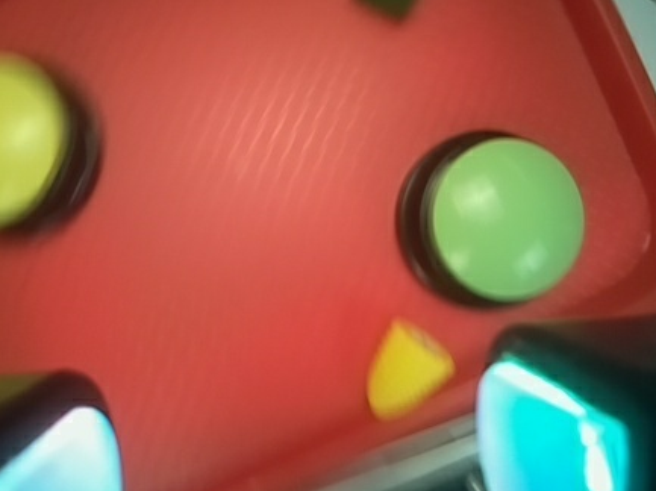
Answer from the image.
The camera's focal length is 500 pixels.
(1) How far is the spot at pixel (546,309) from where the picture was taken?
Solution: Maybe 10.3 inches.
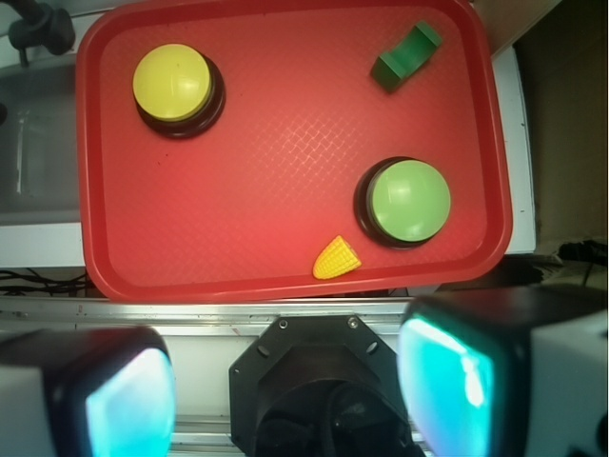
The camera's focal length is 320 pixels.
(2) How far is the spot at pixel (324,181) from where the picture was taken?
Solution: Maybe 12.0 inches.
